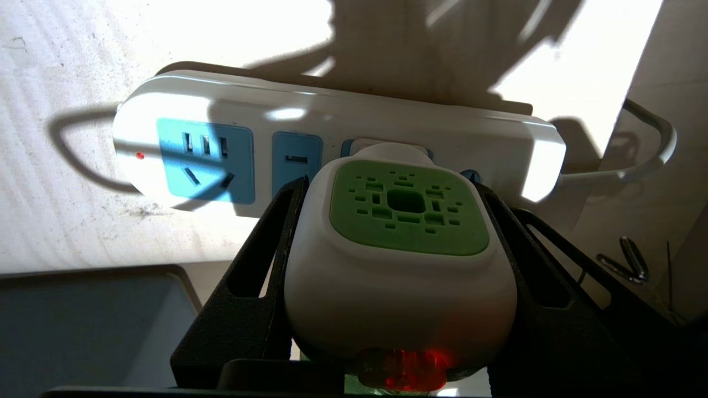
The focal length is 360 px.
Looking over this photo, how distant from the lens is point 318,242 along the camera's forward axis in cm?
7.7

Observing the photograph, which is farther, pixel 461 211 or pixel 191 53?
pixel 191 53

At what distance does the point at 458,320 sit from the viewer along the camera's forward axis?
0.240 ft

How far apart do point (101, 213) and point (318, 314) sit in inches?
6.63

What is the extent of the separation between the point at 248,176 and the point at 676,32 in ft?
3.781

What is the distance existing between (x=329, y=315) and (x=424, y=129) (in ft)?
0.264

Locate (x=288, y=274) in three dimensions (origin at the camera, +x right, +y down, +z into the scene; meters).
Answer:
(-0.015, 0.015, 0.080)

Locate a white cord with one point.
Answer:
[639, 169]

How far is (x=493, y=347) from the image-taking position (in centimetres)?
7.7

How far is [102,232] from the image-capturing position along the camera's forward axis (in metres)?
0.192

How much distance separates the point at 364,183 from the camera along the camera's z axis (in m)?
0.091

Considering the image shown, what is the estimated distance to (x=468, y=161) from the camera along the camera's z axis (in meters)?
0.136

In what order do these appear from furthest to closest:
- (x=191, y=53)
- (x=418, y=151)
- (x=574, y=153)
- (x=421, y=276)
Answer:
1. (x=574, y=153)
2. (x=191, y=53)
3. (x=418, y=151)
4. (x=421, y=276)

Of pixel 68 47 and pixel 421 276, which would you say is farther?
pixel 68 47

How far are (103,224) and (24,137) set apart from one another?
5.3cm

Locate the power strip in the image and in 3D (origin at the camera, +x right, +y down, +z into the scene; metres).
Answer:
(332,139), at (-0.008, -0.024, 0.128)

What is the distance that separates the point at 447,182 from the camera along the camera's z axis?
95mm

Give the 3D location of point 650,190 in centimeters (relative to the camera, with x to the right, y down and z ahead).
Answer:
(94.5, -4.4, 113.8)

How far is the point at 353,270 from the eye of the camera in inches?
2.88
